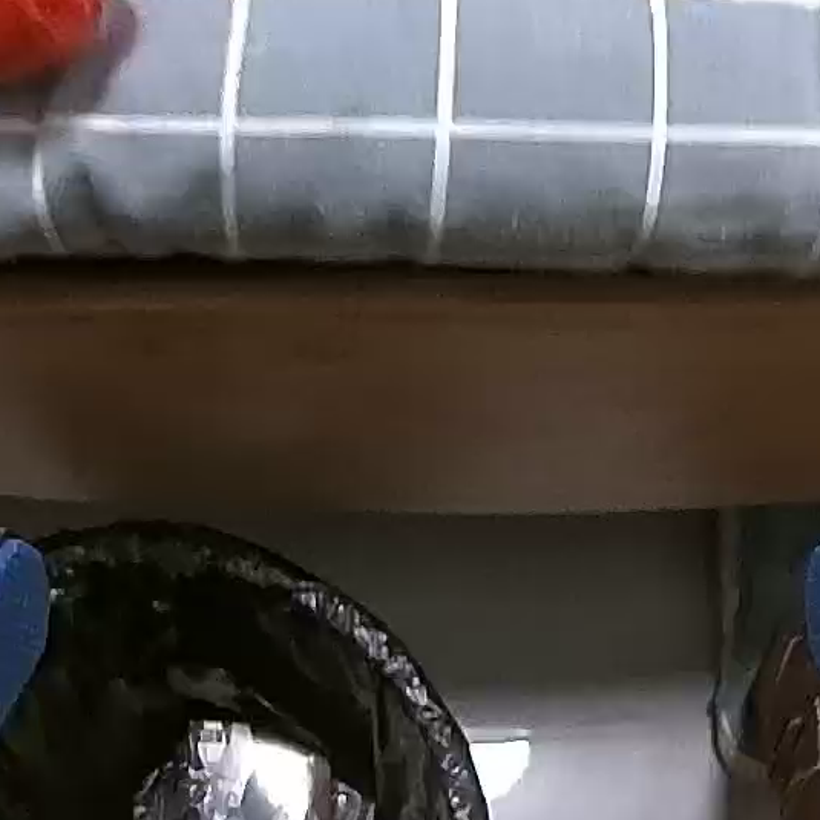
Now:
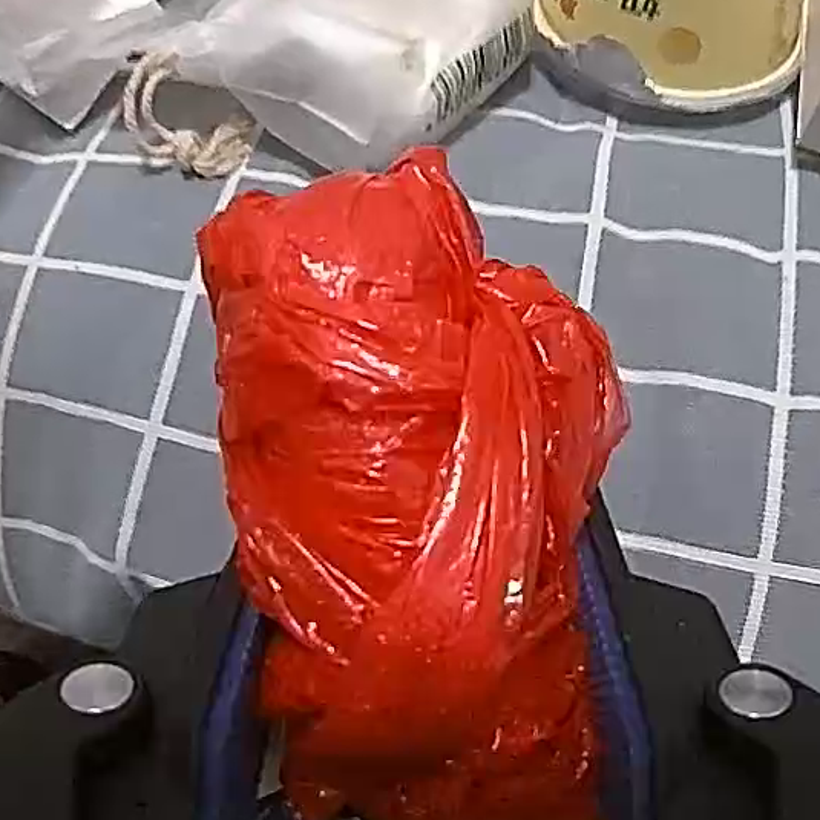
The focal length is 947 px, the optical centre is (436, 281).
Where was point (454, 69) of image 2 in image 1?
out of view
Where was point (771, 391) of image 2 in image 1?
out of view
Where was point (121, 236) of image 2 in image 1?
out of view
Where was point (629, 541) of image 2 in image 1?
out of view
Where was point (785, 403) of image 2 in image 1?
out of view
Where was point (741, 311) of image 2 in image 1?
out of view
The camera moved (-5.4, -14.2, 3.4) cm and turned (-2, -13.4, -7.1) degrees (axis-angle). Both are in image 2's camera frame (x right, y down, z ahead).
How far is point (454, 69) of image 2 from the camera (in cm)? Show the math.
Match in image 1: out of view, so can't triangulate
Depth ≈ 23.6 cm
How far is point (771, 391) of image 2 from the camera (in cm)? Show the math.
Match in image 1: out of view, so can't triangulate
Depth ≈ 19.8 cm
